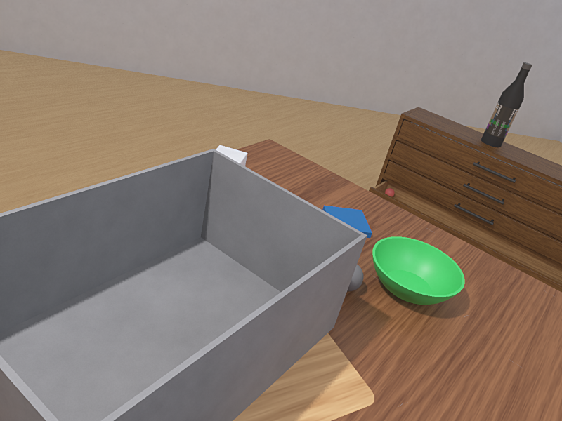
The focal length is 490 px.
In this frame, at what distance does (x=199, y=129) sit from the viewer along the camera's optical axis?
2.53 m

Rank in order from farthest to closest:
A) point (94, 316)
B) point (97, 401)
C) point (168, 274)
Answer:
point (168, 274) → point (94, 316) → point (97, 401)

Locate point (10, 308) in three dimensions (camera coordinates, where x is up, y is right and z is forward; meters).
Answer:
(-0.083, -0.230, 0.419)

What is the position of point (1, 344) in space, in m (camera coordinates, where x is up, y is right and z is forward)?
(-0.112, -0.235, 0.413)

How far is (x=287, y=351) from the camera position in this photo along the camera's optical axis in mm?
431

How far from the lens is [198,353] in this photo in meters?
0.30

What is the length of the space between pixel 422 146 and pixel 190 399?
5.698ft

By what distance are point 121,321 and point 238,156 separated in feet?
1.07

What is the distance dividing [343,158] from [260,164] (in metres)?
1.85

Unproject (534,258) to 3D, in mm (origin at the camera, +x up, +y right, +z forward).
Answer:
(-179, 946, 1834)

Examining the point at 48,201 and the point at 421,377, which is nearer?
the point at 48,201

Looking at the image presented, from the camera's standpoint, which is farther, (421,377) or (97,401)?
(421,377)

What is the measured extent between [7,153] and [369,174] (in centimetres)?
163.3

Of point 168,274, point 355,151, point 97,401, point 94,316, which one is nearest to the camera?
point 97,401

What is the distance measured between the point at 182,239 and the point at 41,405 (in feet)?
1.07

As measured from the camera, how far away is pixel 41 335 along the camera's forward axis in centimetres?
42.9

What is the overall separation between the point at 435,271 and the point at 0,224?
48.0 cm

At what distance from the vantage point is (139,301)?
48.8 cm

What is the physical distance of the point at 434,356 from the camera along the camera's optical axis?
51.4cm

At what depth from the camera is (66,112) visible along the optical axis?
2.38 m

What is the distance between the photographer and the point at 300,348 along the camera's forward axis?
45.7cm

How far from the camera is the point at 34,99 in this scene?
7.965 ft
